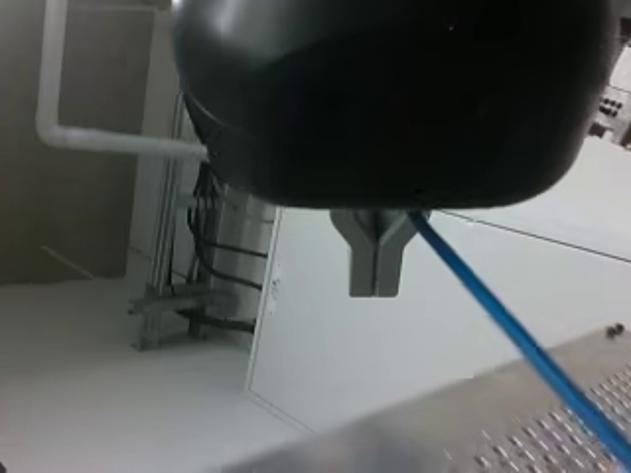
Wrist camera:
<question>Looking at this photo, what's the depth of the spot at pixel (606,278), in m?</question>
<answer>approx. 1.07 m</answer>
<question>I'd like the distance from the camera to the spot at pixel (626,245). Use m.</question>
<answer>approx. 1.19 m</answer>
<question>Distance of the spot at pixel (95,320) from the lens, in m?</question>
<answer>approx. 2.07 m</answer>
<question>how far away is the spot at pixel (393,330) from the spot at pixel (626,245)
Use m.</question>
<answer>approx. 0.53 m</answer>
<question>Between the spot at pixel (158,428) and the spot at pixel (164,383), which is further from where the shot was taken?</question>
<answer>the spot at pixel (164,383)</answer>
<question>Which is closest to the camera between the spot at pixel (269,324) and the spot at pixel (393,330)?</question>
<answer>the spot at pixel (393,330)</answer>
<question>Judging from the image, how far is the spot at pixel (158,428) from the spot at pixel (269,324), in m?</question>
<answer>approx. 0.41 m</answer>
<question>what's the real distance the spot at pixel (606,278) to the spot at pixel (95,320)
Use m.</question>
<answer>approx. 1.64 m</answer>
